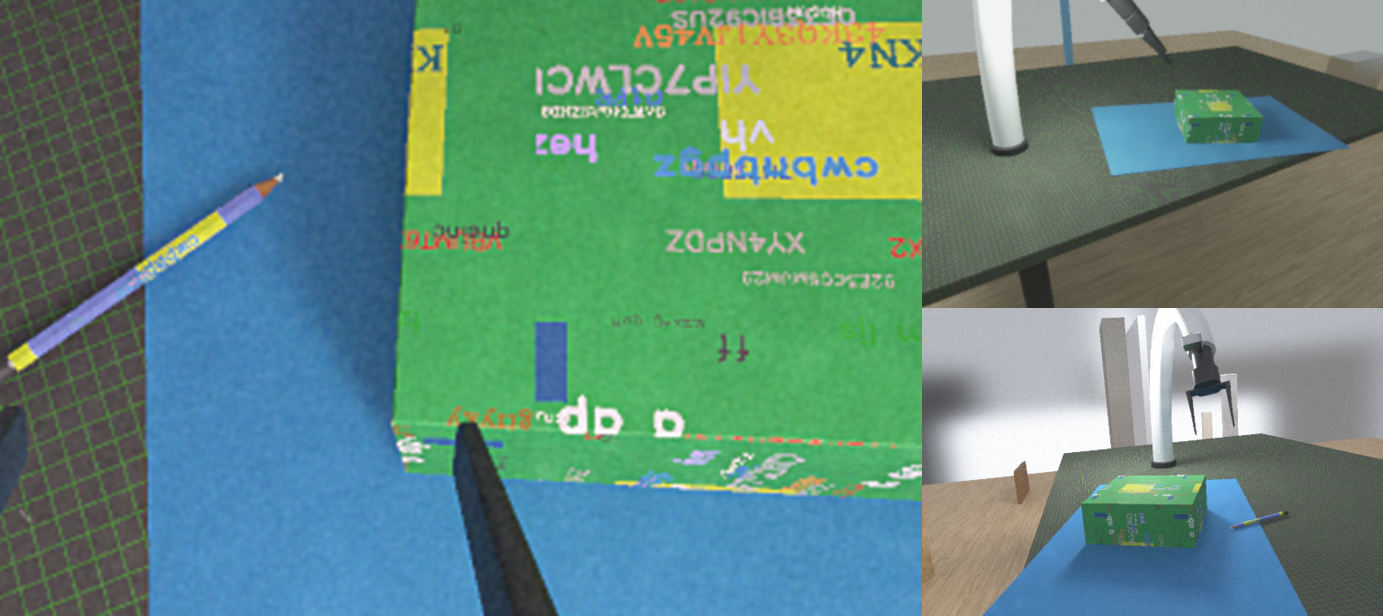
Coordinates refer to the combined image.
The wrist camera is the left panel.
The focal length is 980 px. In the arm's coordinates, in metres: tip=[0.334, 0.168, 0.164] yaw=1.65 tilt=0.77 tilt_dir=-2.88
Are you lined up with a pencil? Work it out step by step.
Pencil: pixel (124, 287)
Where the gripper would land if lowered straight down: (345, 545)
Offset right in the picture ~ -0.088 m
Offset up in the picture ~ 0.096 m
Picture right, in the arm's axes = (cos(yaw), sin(yaw)) = (cos(1.65), sin(1.65)) = (-0.079, 0.997)
Picture up, in the arm's axes = (-sin(yaw), cos(yaw)) = (-0.997, -0.079)
Move = offset right * picture right + offset up * picture up = -0.088 * (-0.079, 0.997) + 0.096 * (-0.997, -0.079) = (-0.089, -0.095) m
Goal = tip + move = (0.334, 0.168) + (-0.089, -0.095) = (0.245, 0.073) m
Length of the move = sqrt((-0.089)**2 + (-0.095)**2) = 0.130 m
Lined up (within 0.02 m)? 0.130 >= 0.02, so no
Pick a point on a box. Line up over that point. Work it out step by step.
Box: pixel (727, 171)
Where the gripper would land if lowered straight down: (345, 545)
Offset right in the picture ~ 0.120 m
Offset up in the picture ~ 0.101 m
Picture right, in the arm's axes = (cos(yaw), sin(yaw)) = (cos(1.65), sin(1.65)) = (-0.079, 0.997)
Picture up, in the arm's axes = (-sin(yaw), cos(yaw)) = (-0.997, -0.079)
Move = offset right * picture right + offset up * picture up = 0.120 * (-0.079, 0.997) + 0.101 * (-0.997, -0.079) = (-0.110, 0.112) m
Goal = tip + move = (0.334, 0.168) + (-0.110, 0.112) = (0.224, 0.280) m
Length of the move = sqrt((-0.110)**2 + 0.112**2) = 0.157 m
Already lined up (within 0.02 m)? 0.157 >= 0.02, so no
